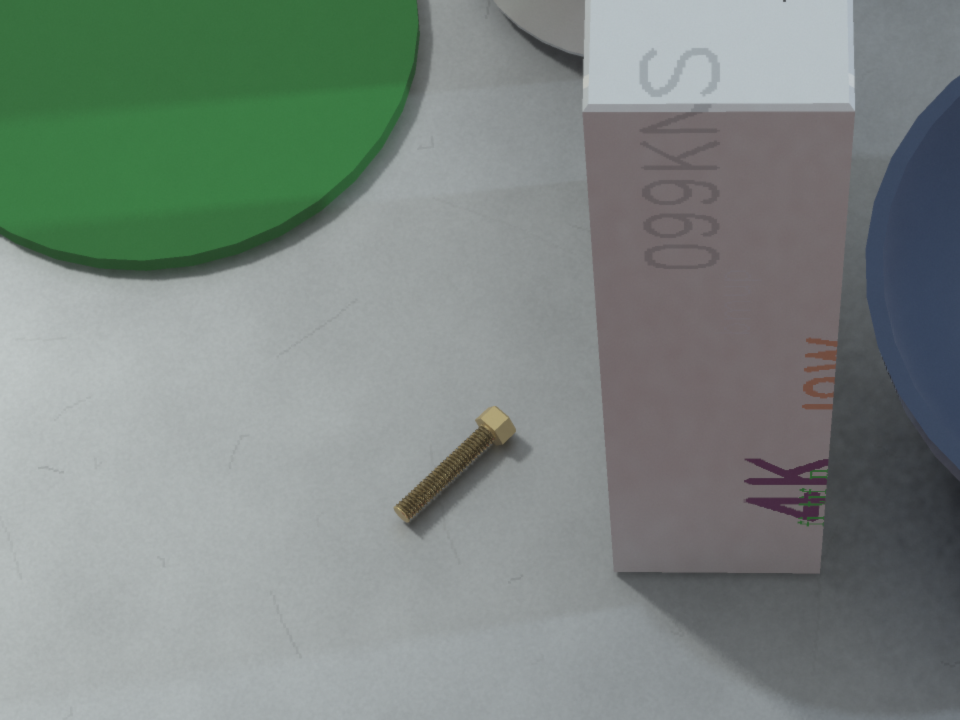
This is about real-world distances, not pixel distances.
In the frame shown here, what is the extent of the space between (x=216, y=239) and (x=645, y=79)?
185 mm

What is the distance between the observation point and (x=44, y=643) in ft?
1.850

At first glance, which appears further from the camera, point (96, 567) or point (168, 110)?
point (168, 110)

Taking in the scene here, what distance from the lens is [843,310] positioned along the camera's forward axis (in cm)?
58.4

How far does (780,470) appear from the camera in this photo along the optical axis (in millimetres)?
522

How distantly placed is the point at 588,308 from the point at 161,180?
8.6 cm

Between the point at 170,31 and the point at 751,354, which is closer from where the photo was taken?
the point at 751,354

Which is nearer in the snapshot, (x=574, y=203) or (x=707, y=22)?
(x=707, y=22)

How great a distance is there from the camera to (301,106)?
0.608m

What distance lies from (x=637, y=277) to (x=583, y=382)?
0.383 feet

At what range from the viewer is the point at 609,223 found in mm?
452

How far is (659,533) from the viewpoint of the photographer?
0.547 meters

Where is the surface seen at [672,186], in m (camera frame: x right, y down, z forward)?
(0.027, -0.024, 0.442)

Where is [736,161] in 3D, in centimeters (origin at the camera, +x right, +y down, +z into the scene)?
(3.5, -2.7, 43.5)

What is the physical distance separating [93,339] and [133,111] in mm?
48

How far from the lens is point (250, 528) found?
0.572 meters

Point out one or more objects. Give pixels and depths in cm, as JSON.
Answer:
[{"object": "box", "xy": [718, 272], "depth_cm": 46.3}]

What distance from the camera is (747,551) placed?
552 millimetres
